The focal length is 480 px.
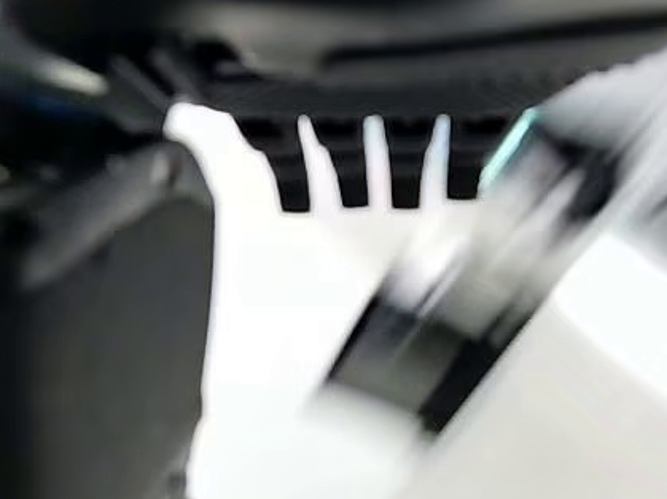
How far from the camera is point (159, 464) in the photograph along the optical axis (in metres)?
0.092

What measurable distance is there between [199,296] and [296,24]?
0.181ft

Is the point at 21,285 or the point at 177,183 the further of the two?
the point at 177,183

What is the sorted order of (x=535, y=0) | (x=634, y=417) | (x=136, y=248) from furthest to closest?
(x=634, y=417) > (x=136, y=248) > (x=535, y=0)

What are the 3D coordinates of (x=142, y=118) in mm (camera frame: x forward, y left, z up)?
(67, 25, 18)

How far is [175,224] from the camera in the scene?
0.080m

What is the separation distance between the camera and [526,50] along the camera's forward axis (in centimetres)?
5.7

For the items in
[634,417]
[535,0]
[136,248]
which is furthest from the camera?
[634,417]

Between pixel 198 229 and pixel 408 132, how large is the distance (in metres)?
0.053

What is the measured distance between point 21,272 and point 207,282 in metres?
0.040

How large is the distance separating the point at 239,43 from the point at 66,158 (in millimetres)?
26

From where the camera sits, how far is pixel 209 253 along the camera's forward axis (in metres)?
0.092

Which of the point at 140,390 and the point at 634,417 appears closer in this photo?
the point at 140,390

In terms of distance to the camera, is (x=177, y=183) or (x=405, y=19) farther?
(x=177, y=183)

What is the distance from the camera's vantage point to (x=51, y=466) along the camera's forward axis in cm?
7.0

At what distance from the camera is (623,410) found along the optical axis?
273 millimetres

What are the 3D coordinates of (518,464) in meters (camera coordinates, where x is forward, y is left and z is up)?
(0.372, -0.144, -0.168)

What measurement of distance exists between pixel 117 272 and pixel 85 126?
0.019 metres

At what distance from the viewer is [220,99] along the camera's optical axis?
7.1 centimetres

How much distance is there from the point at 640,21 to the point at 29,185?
0.073 m

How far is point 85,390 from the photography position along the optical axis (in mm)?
70

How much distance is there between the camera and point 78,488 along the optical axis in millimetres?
76

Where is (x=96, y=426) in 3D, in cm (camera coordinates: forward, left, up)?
(7.4, 3.3, -2.5)
